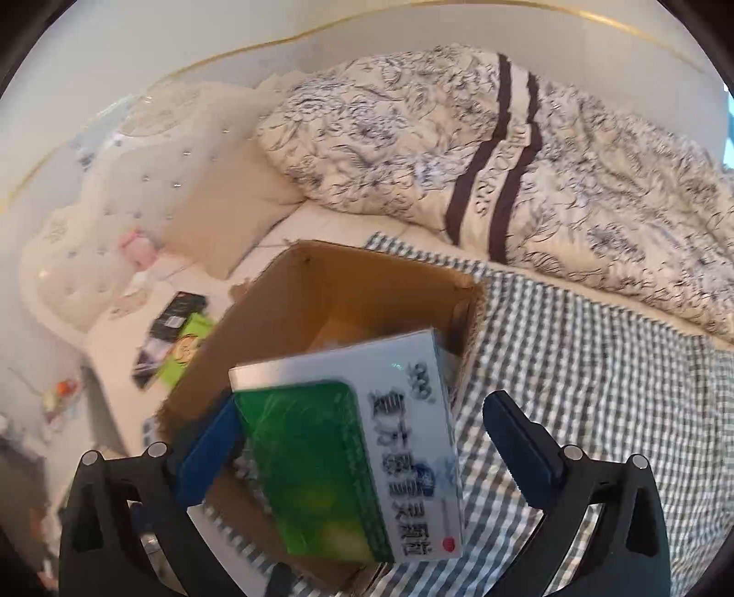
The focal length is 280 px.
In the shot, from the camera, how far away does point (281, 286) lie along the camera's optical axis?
0.32m

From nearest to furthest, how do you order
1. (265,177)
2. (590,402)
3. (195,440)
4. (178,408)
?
(195,440), (178,408), (590,402), (265,177)

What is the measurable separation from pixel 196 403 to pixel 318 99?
70.2cm

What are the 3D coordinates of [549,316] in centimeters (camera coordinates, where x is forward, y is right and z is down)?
(35.0, 26.5, 1.1)

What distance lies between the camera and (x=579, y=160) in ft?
1.50

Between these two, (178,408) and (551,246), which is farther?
(551,246)

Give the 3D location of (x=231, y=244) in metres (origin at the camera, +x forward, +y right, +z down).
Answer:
(0.584, -0.309, -0.147)

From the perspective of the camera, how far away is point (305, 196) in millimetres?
709

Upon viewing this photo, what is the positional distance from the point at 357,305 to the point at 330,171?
405mm

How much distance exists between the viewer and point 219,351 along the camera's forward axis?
25.6 centimetres

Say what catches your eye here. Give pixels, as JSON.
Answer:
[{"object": "green-and-white medicine box", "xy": [349, 455]}]

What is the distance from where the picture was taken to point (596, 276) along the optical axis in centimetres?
34.2

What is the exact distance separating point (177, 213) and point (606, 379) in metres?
1.07

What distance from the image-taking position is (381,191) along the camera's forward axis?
20.47 inches

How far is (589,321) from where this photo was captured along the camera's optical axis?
1.064 ft

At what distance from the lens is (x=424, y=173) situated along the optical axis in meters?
0.48

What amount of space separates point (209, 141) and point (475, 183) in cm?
93.6

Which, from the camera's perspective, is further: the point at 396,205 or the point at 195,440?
the point at 396,205
